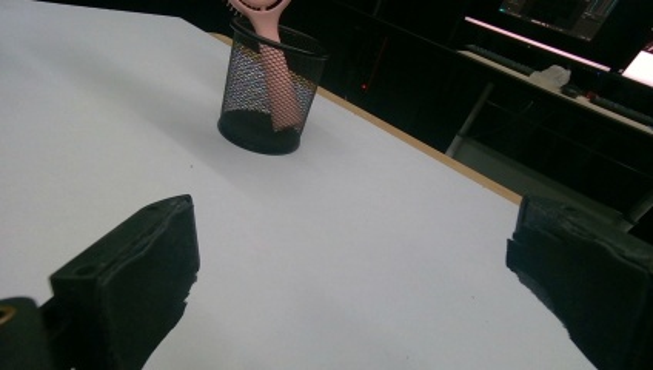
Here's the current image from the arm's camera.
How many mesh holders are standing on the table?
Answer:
Just one.
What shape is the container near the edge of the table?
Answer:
Round, like a cylinder.
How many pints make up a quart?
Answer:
Two pints.
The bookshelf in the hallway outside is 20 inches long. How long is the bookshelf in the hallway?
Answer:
The bookshelf in the hallway is 20 inches long.
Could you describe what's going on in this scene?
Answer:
A black mesh cup with a pink brush in it stands on a white tabletop, with the two dark jaws of a gripper in the foreground. Behind the table, the background is dark, with a lit screen and another desk off to the right.
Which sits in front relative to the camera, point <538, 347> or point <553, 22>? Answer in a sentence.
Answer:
It looks like point <538, 347> is nearer.
